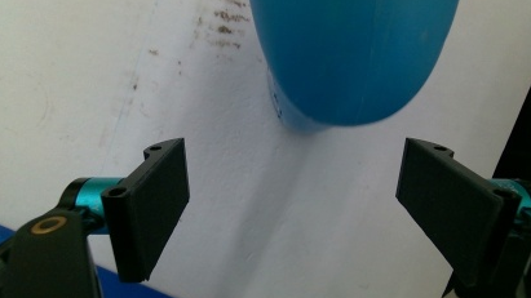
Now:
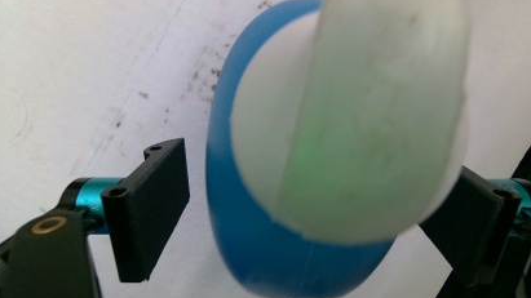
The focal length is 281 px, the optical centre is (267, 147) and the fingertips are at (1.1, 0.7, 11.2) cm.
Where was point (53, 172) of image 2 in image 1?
[83, 146]
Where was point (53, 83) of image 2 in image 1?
[64, 60]
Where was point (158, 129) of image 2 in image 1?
[174, 83]
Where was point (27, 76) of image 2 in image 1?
[38, 59]
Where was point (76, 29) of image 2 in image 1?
[74, 2]
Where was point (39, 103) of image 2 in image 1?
[55, 83]
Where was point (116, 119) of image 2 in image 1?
[132, 82]
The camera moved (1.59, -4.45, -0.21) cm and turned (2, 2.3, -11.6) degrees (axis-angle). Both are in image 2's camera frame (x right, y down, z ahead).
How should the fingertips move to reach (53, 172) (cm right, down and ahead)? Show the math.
Match in image 1: (83, 146)
Lens distortion: small
Without the rotation = (83, 146) rotated by (-2, -2.3, 11.6) degrees = (70, 117)
Parallax in y = 117 - 172 = -55 px
Pixels from centre = 117 - 147 = -30 px
Depth = (focal length * move down - pixels from centre * move ahead) / parallax = (281 * (-4.45) - (-30) * (-0.21)) / (-55) = (-1250.45 - 6.3) / (-55) = -1256.75 / (-55) = 22.9 cm
Right of the camera ≈ -17.7 cm
Down from the camera ≈ 2.0 cm
Offset = (right, down, depth) - fingertips = (-17.7, 2.0, 22.9) - (1.1, 0.7, 11.2) = (-18.8, 1.3, 11.7) cm
If I closed now, would that point be between the fingertips? no
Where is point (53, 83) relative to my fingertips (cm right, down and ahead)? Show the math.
Match in image 1: (64, 60)
Lens distortion: small
Without the rotation = (64, 60) rotated by (-2, -2.3, 11.6) degrees = (70, 28)
Parallax in y = 28 - 83 = -55 px
Pixels from centre = 28 - 147 = -119 px
Depth = (focal length * move down - pixels from centre * move ahead) / parallax = (281 * (-4.45) - (-119) * (-0.21)) / (-55) = (-1250.45 - 24.99) / (-55) = -1275.44 / (-55) = 23.2 cm
Right of the camera ≈ -17.9 cm
Down from the camera ≈ -5.4 cm
Offset = (right, down, depth) - fingertips = (-17.9, -5.4, 23.2) - (1.1, 0.7, 11.2) = (-19.0, -6.1, 12.0) cm
If I closed now, would that point be between the fingertips? no
